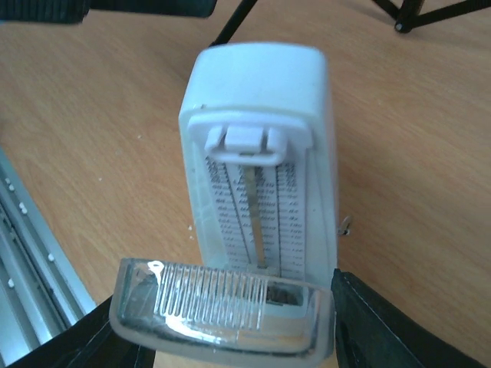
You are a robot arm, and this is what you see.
> Up or down, and how much, to bring the fingers in line with the thin pendulum rod at (x=253, y=215) in the wrist camera picture? Measure in centimeters.
1.8 cm up.
> remaining gripper advance to the thin pendulum rod at (x=253, y=215)? Measure in centimeters.
1.5 cm.
> Which direction and how far sideways to align the fingertips with the thin pendulum rod at (x=253, y=215)? Measure in centimeters.
0.3 cm right.
